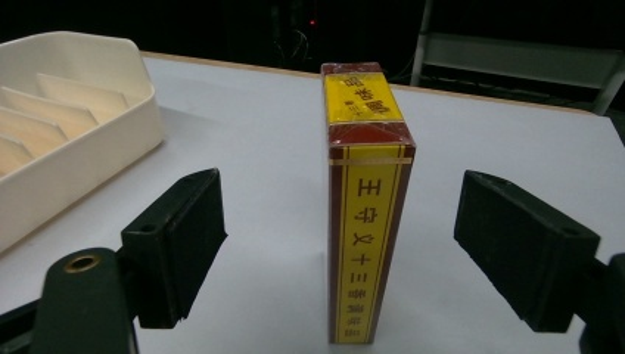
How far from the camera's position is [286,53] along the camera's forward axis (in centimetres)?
176.8

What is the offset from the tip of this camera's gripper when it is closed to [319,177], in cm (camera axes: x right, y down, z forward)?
(-0.3, -0.6, 15.1)

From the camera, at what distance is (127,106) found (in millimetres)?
265

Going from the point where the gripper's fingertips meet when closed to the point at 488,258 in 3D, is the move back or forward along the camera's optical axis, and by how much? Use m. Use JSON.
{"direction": "back", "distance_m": 0.024}

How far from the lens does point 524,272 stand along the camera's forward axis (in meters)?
0.08

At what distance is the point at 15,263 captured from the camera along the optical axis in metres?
0.21

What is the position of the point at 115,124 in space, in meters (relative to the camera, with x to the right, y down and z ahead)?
(-0.154, -0.041, 0.250)

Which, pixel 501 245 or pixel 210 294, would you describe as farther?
pixel 210 294

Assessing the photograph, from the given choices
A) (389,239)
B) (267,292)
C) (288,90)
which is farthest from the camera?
(288,90)

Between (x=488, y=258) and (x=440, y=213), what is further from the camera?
(x=440, y=213)

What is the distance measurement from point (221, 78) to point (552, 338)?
41.9 cm

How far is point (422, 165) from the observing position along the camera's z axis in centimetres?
26.9

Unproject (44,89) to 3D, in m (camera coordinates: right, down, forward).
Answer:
(-0.259, -0.085, 0.309)

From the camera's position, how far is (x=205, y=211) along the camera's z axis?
87 millimetres

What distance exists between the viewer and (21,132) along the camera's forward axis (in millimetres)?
251

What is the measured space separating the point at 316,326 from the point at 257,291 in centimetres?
4.0

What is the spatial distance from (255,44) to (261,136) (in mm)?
1297

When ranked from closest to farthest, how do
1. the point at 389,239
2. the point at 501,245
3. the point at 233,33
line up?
the point at 501,245, the point at 389,239, the point at 233,33

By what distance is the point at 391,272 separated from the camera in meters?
0.19

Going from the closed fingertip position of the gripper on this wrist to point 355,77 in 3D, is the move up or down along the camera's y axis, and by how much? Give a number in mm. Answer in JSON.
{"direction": "up", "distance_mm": 43}

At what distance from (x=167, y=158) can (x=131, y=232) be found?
248mm

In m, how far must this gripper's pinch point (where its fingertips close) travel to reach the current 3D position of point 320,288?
0.10

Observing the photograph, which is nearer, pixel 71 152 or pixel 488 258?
pixel 488 258

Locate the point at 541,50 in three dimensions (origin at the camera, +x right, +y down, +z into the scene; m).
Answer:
(0.882, -0.483, 1.220)

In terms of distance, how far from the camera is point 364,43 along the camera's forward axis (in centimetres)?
152.8

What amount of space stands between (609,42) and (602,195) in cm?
139.5

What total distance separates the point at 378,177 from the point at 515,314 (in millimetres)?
141
